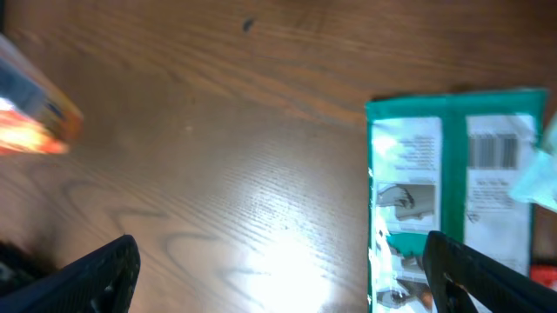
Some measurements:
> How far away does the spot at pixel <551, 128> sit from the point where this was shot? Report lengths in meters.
Close to 0.23 meters.
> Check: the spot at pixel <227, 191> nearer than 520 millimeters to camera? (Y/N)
Y
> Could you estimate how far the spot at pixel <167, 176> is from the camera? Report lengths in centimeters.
Somewhere near 38 centimeters.
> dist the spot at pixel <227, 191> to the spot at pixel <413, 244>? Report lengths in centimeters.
About 21 centimeters.
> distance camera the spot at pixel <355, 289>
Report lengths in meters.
Maybe 0.31 meters.
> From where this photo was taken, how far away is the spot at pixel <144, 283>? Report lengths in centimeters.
Estimated at 42 centimeters.
